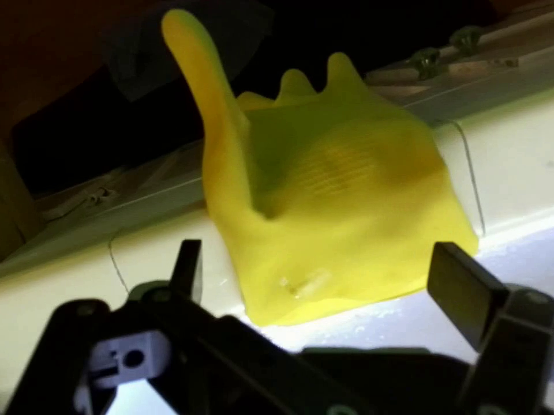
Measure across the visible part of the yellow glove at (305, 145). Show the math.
Actual span ~ 9.3 cm
Opposite edges: (203, 184), (404, 109)
Apparent span = sqrt((404 - 203)**2 + (184 - 109)**2) = 215 px
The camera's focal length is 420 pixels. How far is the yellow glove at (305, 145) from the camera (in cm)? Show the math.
Depth = focal length * actual span / apparent span = 420 * 9.3 / 215 = 18.2 cm
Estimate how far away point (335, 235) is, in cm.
17.4
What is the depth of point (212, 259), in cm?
18.4
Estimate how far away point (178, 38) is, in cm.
19.5
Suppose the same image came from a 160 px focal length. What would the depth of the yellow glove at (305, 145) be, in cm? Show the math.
Depth = focal length * actual span / apparent span = 160 * 9.3 / 215 = 6.9 cm
